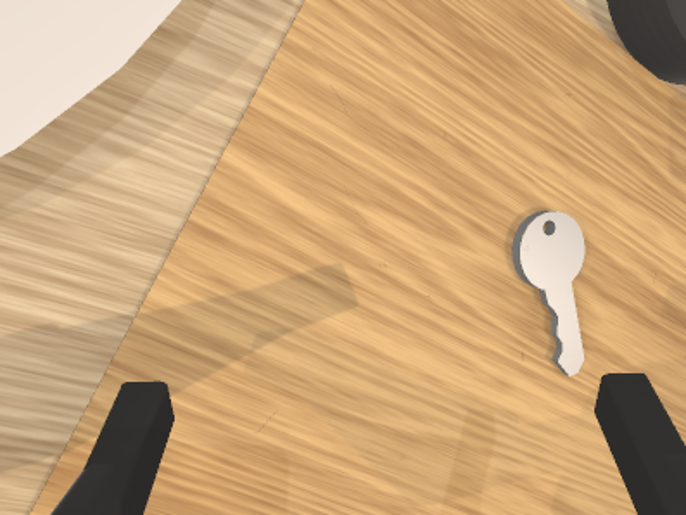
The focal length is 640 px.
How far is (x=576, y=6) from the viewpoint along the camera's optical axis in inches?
6.53

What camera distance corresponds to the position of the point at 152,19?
115 millimetres

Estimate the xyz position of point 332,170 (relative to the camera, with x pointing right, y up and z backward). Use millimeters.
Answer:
(-2, 20, -147)

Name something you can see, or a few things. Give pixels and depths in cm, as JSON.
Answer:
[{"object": "key", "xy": [553, 277], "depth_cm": 16.8}]

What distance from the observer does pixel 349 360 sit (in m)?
0.154

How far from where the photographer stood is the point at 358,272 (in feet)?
0.500

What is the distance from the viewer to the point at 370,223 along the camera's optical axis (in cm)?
15.2

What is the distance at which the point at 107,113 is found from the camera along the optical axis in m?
0.130

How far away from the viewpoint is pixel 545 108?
0.541 ft

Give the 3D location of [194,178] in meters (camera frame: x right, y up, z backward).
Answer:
(-0.032, 0.017, -0.138)

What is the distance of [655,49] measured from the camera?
166 millimetres
